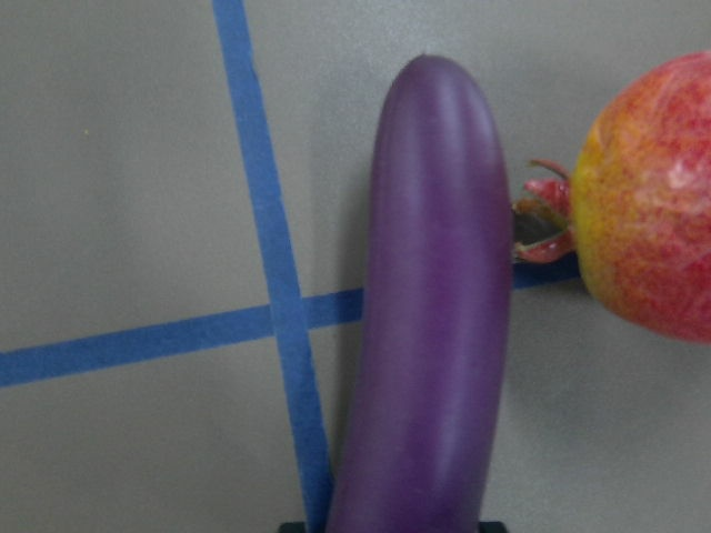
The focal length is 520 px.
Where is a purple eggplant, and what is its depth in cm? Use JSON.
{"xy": [416, 455], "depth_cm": 12.5}
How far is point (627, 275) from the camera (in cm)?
12.5
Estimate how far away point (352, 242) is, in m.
0.166
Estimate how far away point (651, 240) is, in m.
0.117
